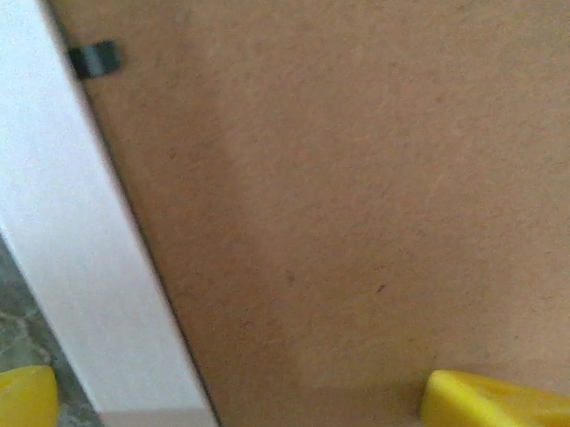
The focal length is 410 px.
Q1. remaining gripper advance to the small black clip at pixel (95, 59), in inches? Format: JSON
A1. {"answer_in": 0.3}

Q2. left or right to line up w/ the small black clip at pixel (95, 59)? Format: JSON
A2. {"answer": "left"}

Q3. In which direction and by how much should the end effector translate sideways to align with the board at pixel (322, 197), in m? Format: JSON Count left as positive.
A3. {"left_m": -0.015}

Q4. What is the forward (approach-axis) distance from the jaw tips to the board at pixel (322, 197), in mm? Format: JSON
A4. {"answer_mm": 7}

